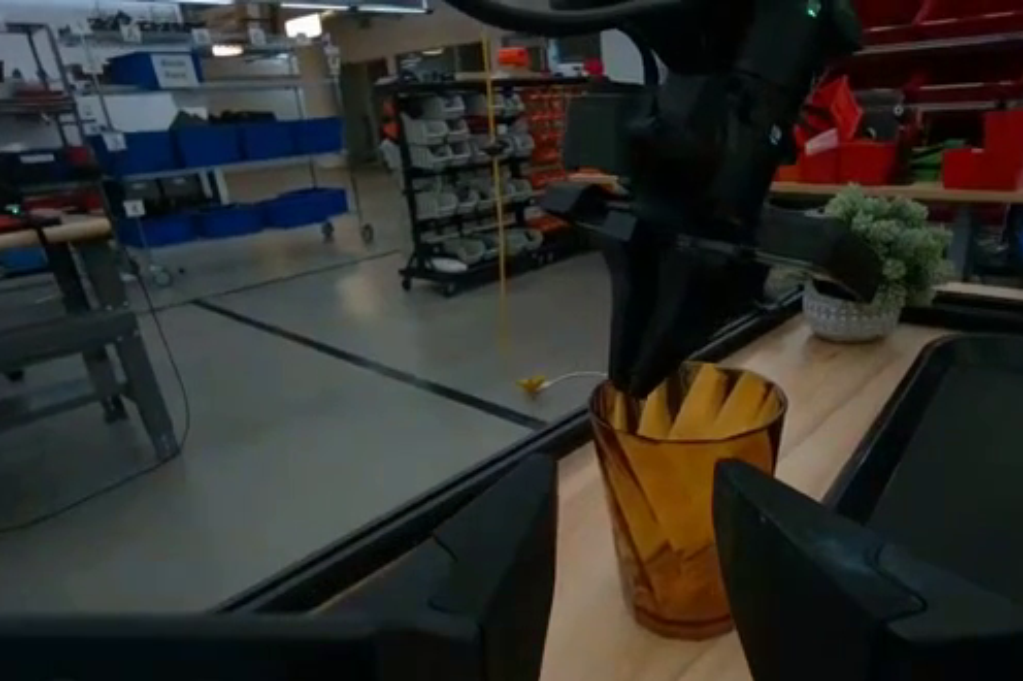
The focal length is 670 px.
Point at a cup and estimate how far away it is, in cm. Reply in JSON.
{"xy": [687, 498], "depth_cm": 28.7}
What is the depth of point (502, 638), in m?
0.064
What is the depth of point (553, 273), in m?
4.112
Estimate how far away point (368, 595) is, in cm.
6.1
